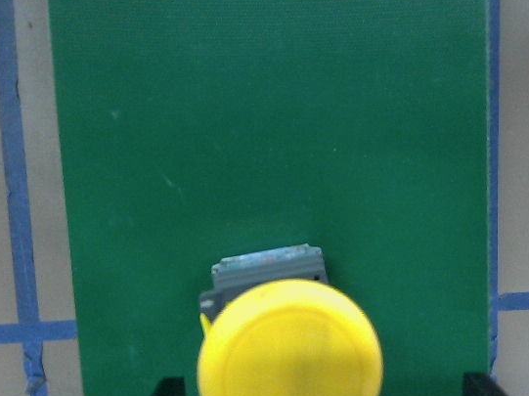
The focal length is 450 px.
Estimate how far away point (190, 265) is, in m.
0.158
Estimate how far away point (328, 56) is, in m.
0.157
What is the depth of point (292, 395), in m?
0.127
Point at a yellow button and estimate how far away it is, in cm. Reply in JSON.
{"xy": [290, 367], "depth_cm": 12.7}
